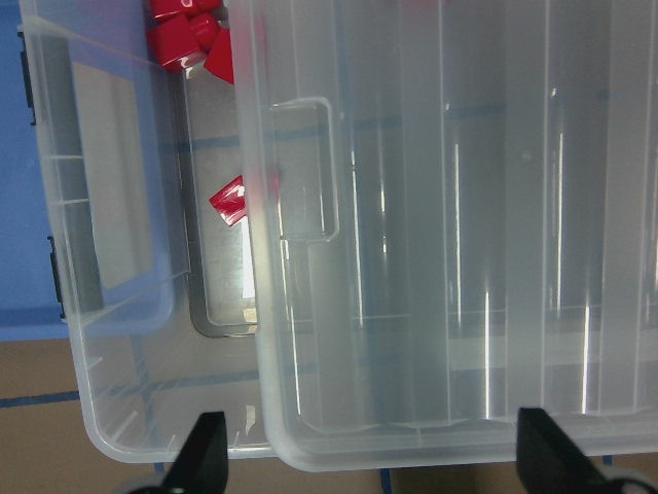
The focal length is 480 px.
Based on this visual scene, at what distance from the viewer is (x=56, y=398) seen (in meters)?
0.491

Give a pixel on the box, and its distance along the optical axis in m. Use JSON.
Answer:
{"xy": [103, 432], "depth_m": 0.303}

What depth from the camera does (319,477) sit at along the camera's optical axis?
1.666ft

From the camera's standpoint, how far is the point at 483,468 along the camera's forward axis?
504 mm

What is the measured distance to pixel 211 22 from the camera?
39.8cm

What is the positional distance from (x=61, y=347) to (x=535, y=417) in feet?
1.570

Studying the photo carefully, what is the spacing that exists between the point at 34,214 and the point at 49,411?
0.205 metres

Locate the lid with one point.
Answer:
(464, 225)

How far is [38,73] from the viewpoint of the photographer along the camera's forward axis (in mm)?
274

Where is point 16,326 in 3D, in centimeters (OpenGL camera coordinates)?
(-29.8, -7.4, -45.1)

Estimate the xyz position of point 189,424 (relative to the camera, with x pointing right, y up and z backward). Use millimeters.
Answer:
(-101, -124, -338)

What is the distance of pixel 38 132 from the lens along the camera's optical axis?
28.1 centimetres

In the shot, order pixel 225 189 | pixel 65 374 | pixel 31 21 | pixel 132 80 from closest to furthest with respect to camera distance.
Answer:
1. pixel 31 21
2. pixel 132 80
3. pixel 225 189
4. pixel 65 374

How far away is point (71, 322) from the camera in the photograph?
0.955ft

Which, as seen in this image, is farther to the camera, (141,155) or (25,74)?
(141,155)

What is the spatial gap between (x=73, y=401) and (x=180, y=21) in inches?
15.21

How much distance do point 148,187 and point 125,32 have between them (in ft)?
0.391

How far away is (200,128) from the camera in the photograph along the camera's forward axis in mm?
443

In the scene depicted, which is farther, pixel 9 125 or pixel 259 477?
pixel 259 477
